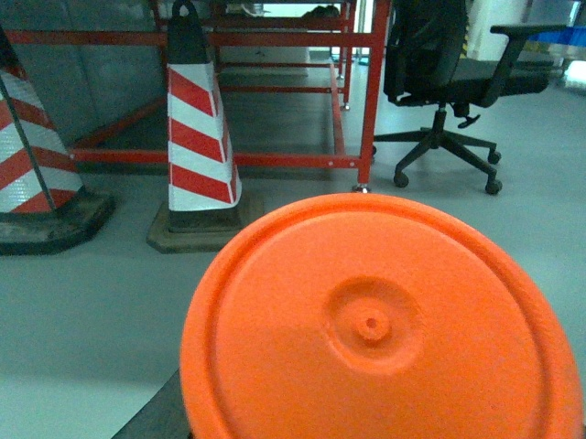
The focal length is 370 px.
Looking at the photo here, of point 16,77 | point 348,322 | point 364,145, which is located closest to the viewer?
point 348,322

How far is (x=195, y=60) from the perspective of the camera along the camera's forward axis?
97.8 cm

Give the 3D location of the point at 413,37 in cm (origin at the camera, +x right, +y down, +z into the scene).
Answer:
(41.0, -69.8, 134.2)

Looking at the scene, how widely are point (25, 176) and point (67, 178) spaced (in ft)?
0.412

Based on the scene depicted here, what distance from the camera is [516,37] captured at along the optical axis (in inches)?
47.89

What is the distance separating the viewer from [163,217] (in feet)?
4.094

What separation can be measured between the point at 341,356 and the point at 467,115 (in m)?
1.789

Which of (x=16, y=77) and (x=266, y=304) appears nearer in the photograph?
(x=266, y=304)

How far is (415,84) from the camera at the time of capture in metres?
1.408

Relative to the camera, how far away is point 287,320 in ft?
0.234

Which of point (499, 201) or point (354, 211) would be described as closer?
point (354, 211)

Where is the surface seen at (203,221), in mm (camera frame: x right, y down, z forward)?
(-305, -20, 1160)

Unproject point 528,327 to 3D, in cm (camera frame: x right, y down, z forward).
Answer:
(4.1, 1.8, 6.7)

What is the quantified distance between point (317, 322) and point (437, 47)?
4.978ft

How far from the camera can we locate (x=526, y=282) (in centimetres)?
7.0

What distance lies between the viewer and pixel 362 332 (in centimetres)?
6.8

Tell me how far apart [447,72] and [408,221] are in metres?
1.428

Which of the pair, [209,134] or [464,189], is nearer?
[209,134]

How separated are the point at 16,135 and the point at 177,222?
0.488 m

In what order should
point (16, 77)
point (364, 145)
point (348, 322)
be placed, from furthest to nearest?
1. point (364, 145)
2. point (16, 77)
3. point (348, 322)

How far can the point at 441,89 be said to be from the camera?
133.3 cm

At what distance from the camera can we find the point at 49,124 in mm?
1138

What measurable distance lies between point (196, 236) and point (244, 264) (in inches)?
43.89
